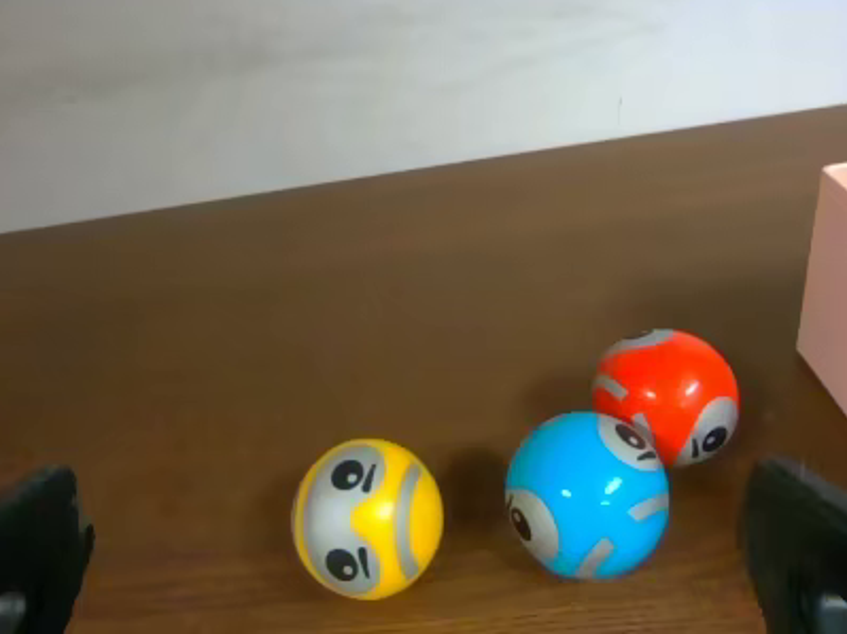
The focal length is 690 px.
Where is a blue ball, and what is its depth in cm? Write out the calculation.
Position in the image: (584, 492)
Edges: (586, 412), (586, 577)
Apparent span = 577 - 412 = 165 px
Actual span ≈ 5.7 cm
Distance = focal length × actual span / apparent span = 690 × 5.7 / 165 = 23.8 cm
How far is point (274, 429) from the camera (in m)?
0.361
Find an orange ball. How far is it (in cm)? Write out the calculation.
Position in the image: (665, 386)
Edges: (613, 346), (730, 438)
Apparent span = √((730 - 613)² + (438 - 346)²) = 149 px
Actual span ≈ 5.8 cm
Distance = focal length × actual span / apparent span = 690 × 5.8 / 149 = 26.9 cm
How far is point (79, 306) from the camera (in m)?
0.515
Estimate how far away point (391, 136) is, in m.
0.622
